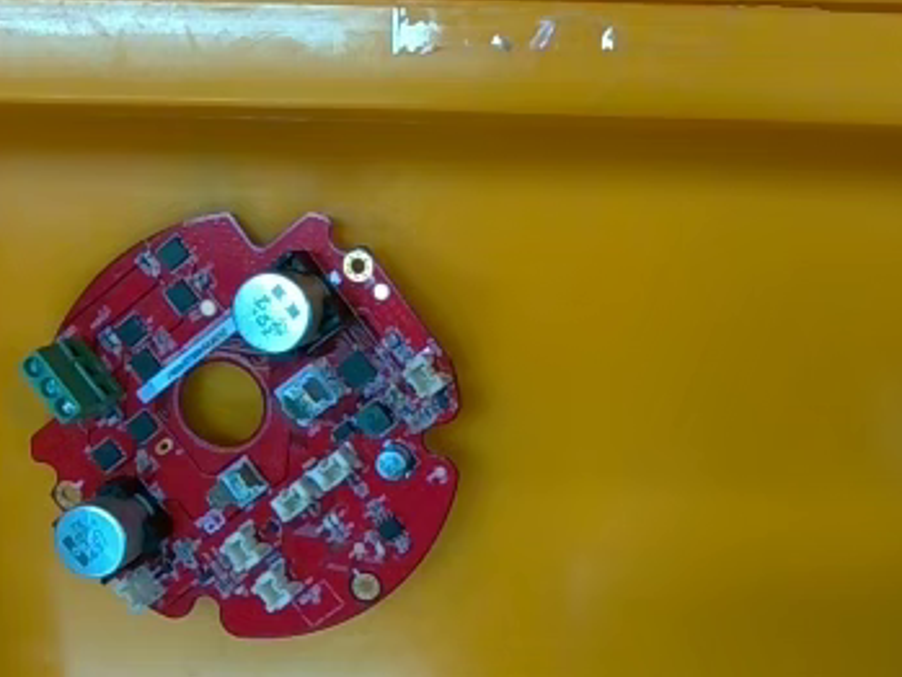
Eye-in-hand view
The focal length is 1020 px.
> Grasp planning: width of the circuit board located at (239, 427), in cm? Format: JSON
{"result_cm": 8.5}
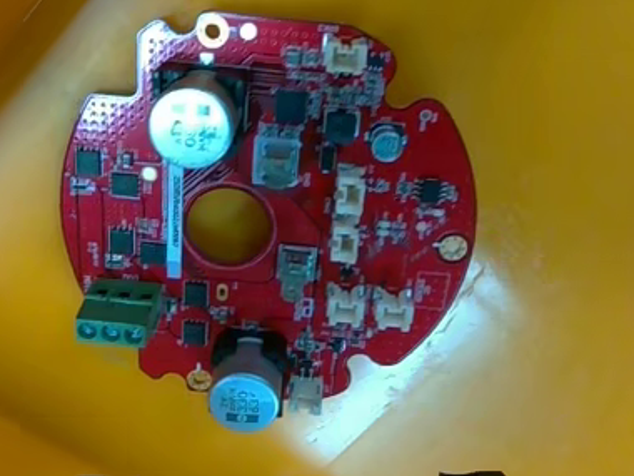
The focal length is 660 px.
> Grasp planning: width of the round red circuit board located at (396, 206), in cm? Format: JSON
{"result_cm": 9.2}
